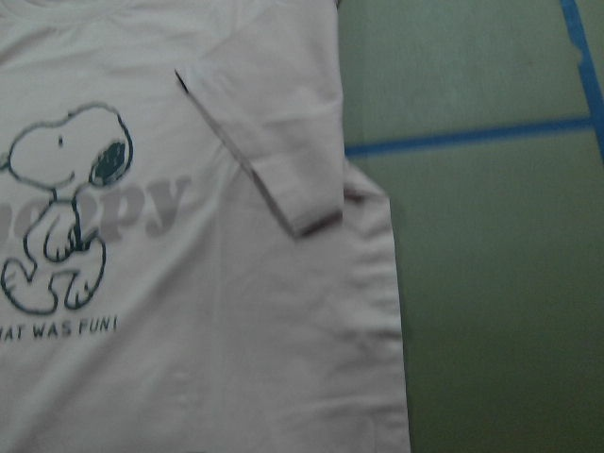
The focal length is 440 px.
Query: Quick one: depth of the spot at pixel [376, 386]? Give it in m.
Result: 0.261 metres
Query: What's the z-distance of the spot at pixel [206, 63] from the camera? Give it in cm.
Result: 34.8 centimetres
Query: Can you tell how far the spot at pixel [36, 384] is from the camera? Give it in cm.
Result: 30.2 centimetres
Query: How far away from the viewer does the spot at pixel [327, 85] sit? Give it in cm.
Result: 32.3 centimetres
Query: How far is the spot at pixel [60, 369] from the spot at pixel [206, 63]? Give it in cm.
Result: 25.0 centimetres
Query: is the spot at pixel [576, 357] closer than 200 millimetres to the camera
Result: No
